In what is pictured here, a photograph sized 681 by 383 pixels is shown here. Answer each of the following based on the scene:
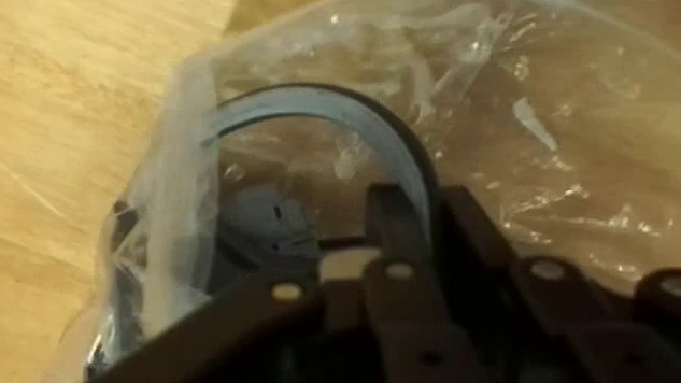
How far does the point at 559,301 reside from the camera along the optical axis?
12.2cm

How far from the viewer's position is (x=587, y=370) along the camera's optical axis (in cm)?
9.8

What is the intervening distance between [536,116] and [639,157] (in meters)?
0.037

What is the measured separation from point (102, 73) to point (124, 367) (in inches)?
7.15

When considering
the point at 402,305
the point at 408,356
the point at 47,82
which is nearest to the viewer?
the point at 408,356

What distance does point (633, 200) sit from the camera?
0.891ft

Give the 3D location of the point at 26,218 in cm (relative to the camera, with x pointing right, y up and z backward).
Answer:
(-11.7, -1.0, -28.8)

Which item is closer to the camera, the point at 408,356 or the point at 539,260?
the point at 408,356

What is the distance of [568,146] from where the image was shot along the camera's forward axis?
26.5 cm

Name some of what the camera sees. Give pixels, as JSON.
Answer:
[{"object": "cable", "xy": [353, 110]}]

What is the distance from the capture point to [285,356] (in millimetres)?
115

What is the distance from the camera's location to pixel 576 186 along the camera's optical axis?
0.270 metres

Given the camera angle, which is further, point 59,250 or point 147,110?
point 59,250

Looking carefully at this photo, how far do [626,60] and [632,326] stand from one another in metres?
0.164

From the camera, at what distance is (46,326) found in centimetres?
30.8

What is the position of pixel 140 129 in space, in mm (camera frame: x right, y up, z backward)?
(-70, 22, -270)

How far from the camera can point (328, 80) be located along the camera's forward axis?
250 millimetres
